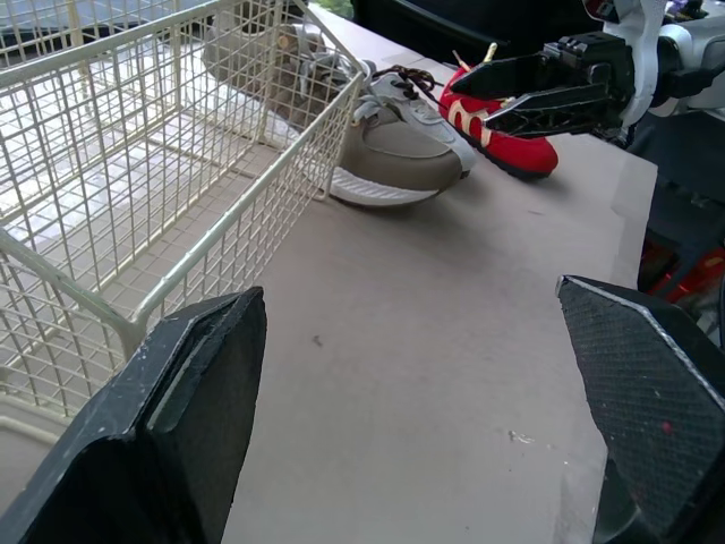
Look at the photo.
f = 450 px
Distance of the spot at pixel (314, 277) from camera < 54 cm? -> yes
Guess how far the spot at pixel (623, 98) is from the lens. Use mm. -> roughly 287 mm
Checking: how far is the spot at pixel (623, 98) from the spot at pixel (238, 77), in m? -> roughly 0.266 m
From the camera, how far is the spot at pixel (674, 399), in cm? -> roughly 6.5 cm
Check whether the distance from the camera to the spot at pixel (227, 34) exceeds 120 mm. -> yes
